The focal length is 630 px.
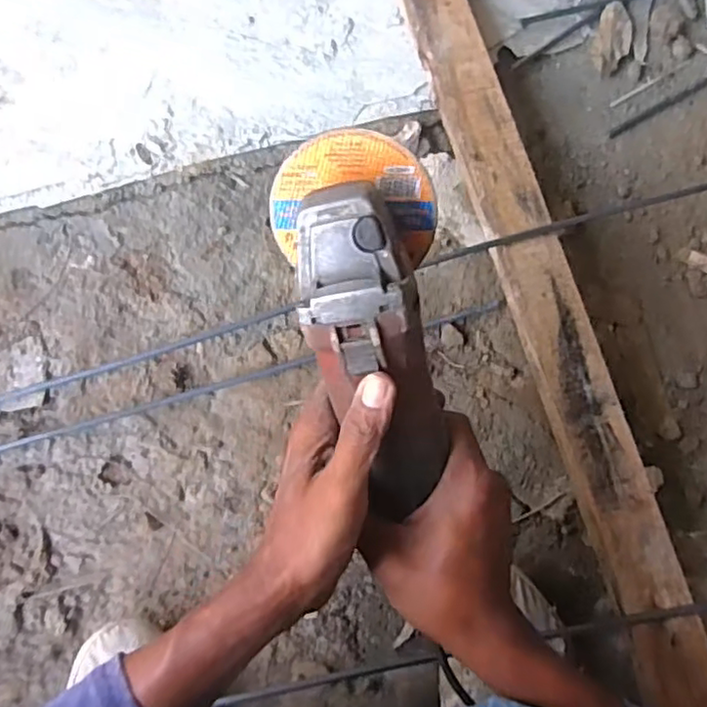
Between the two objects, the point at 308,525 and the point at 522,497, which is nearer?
the point at 308,525

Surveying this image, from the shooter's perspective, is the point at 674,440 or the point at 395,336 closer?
the point at 395,336

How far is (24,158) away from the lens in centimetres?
60.0

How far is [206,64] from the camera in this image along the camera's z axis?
2.049 ft

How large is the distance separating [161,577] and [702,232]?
2.099 ft

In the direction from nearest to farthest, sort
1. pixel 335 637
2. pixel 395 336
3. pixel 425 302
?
pixel 395 336 → pixel 335 637 → pixel 425 302

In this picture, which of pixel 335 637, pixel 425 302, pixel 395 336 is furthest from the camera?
pixel 425 302

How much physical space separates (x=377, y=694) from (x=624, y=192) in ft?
1.781

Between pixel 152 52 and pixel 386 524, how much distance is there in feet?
1.692

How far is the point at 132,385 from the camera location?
60.8cm

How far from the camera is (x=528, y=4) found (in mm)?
673

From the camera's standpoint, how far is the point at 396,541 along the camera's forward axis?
15.21 inches

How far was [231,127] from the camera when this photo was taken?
614 mm

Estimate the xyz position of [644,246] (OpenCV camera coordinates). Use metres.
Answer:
(0.307, -0.113, 0.653)

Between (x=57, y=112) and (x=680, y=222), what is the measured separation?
63.8 centimetres

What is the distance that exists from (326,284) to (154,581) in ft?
1.290

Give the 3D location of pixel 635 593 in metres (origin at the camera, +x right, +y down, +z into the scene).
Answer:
(0.225, 0.190, 0.506)

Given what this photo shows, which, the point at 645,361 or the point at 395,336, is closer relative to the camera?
the point at 395,336

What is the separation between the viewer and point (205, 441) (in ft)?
2.031

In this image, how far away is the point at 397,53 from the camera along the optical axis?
2.112 feet

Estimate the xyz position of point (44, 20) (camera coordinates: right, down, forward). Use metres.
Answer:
(-0.300, -0.326, 0.616)

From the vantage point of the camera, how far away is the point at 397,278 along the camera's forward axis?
34.0cm

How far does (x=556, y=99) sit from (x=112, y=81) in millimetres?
457
